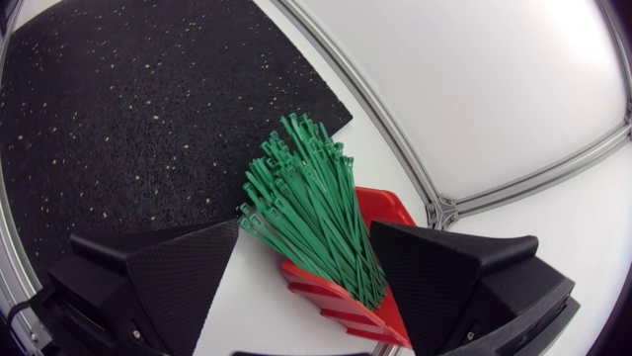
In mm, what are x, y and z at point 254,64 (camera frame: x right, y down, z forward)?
(-91, -177, 354)

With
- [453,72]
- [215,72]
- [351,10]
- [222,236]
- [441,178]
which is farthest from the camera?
[441,178]

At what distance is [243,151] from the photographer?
29.3 cm

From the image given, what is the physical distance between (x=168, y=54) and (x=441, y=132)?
0.58 m

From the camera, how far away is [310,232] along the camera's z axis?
234 millimetres

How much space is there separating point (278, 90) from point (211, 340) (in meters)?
0.39

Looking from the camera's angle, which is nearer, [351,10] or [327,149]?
[327,149]

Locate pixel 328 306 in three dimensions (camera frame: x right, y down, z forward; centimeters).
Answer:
(2.9, 18.5, 25.7)

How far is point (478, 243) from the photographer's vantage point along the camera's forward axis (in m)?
0.05

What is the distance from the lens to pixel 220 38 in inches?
13.04

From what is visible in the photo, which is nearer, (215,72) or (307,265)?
(307,265)

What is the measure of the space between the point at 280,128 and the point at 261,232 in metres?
0.18

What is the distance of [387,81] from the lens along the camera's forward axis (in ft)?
1.61

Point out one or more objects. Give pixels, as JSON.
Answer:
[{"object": "red box", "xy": [340, 303]}]

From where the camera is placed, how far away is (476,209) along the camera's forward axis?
1.507 feet

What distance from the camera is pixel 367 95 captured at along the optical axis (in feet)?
1.64

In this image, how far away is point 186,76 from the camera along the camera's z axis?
0.27 metres

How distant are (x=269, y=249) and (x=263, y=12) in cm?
49.0
